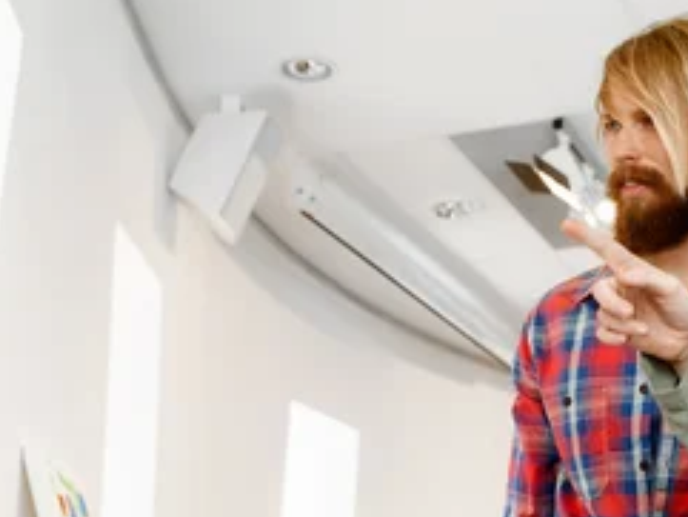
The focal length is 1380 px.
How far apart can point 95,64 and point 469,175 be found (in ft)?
6.55

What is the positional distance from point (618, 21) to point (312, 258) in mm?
2253

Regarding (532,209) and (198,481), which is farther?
(532,209)

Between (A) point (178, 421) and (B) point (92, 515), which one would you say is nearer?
(B) point (92, 515)

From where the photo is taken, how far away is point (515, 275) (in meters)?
6.13

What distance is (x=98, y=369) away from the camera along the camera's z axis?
10.8 feet

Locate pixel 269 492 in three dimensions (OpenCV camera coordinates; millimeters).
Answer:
(-276, 870, 5139)

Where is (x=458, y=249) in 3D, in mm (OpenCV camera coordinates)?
(482, -36, 5839)

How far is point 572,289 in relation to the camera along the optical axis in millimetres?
1638

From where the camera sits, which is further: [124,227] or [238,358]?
[238,358]

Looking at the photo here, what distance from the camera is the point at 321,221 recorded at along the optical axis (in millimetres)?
4990

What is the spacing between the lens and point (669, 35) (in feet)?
5.16

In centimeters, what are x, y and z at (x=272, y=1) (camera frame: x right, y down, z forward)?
(-18, -67, 373)

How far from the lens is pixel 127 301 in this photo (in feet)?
12.5

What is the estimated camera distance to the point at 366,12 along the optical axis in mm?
3744

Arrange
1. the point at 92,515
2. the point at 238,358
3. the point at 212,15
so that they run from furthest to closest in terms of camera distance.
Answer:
the point at 238,358 → the point at 212,15 → the point at 92,515

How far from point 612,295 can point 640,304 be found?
0.03 meters

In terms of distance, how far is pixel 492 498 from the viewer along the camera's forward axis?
7.10 m

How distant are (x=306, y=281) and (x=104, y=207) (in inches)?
95.5

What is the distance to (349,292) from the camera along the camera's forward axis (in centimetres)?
615

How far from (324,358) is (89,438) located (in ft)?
8.68

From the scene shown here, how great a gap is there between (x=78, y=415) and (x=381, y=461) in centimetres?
334

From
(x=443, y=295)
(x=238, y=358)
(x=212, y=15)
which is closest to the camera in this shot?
(x=212, y=15)
